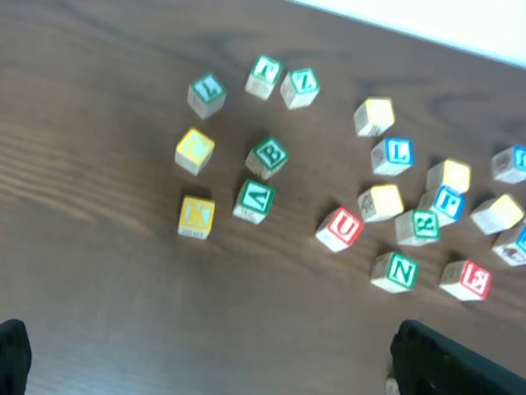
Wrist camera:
the cube near [207, 92] measured width (mm) ... 38
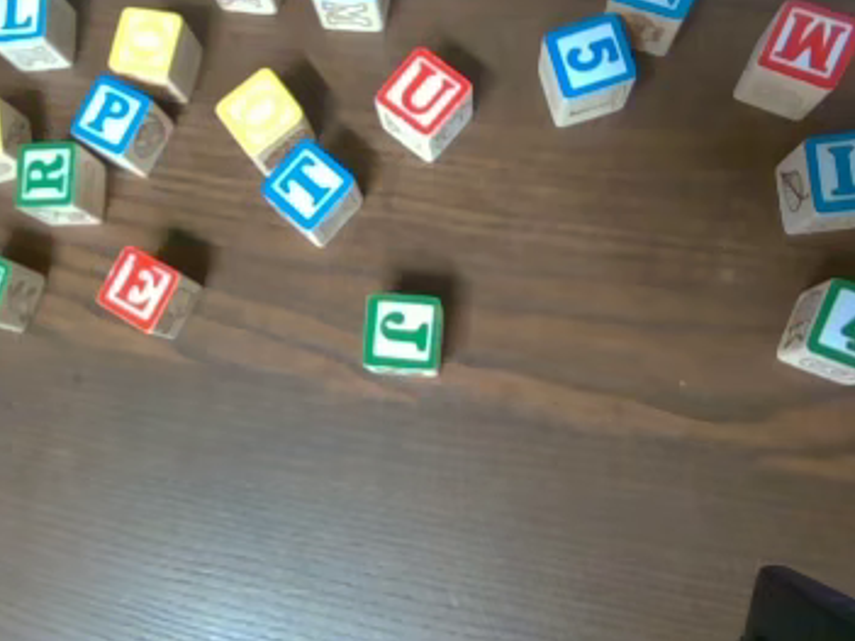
the blue-lettered block near [120, 127] measured width (mm) ... 40
